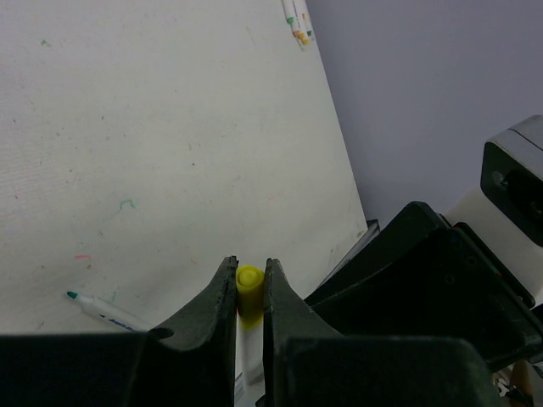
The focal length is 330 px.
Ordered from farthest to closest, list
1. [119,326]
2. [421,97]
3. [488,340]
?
[421,97] > [119,326] > [488,340]

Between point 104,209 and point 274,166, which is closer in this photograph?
point 104,209

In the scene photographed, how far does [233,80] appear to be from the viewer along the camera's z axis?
18.36 inches

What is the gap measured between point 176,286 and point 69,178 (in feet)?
0.46

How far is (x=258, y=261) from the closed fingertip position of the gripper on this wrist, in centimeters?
30.2

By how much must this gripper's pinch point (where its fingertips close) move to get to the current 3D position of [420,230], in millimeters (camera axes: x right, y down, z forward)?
(80, -12, 18)

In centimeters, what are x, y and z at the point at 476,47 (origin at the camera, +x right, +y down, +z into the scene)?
(38.0, -30.3, 62.2)

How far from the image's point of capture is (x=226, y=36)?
1.543ft

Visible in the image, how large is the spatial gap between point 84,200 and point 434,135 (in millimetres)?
672

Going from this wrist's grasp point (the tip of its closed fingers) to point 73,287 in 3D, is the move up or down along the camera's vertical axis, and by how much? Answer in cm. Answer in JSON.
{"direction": "down", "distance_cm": 3.9}

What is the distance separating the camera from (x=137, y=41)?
34.4cm

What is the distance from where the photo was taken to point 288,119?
573mm

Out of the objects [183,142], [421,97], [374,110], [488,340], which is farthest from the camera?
[374,110]

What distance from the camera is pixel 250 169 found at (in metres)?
0.47

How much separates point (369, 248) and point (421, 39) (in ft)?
2.14

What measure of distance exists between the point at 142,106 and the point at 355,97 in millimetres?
554

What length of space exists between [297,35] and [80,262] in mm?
582

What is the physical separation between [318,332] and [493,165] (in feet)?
0.40

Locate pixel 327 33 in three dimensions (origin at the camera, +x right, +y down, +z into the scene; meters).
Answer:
(0.117, -0.397, 0.755)

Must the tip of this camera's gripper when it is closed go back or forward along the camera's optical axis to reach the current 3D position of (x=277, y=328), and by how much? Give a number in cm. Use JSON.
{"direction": "back", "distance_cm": 7.3}

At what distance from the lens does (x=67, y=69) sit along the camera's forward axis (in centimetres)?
28.1

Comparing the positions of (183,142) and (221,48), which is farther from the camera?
(221,48)

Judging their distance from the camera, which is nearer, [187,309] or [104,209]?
[187,309]

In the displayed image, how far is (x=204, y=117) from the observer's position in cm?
40.7

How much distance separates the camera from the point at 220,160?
418mm

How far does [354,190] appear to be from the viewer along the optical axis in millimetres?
767

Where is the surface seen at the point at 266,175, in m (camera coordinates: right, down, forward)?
(-0.015, -0.045, 0.495)
